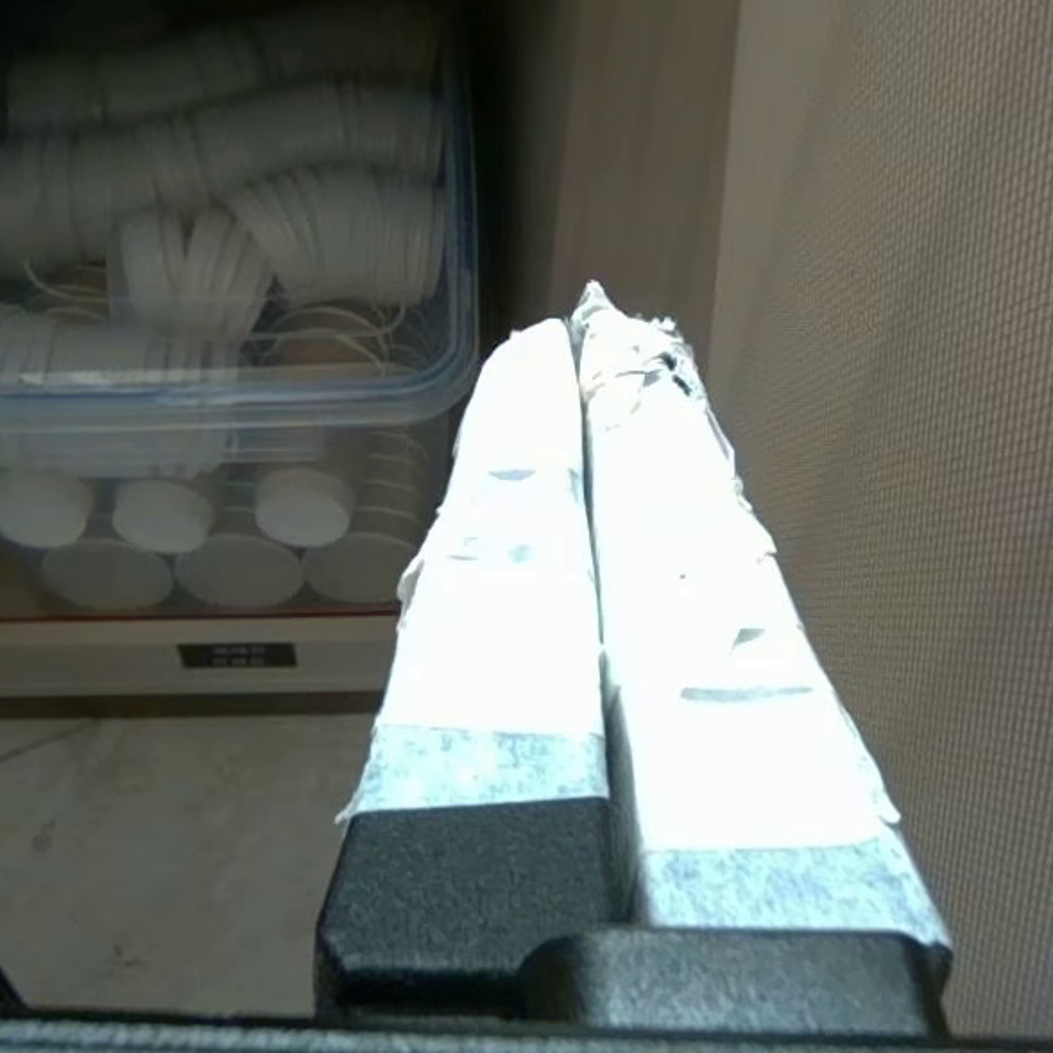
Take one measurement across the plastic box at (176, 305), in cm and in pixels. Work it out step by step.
Physical span ≈ 31.7 cm
Endpoints: (170, 111), (186, 612)
Span in pixels = √((186 - 170)² + (612 - 111)²) = 501 px
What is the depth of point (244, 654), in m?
0.72
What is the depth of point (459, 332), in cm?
59.7
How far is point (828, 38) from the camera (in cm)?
19.6
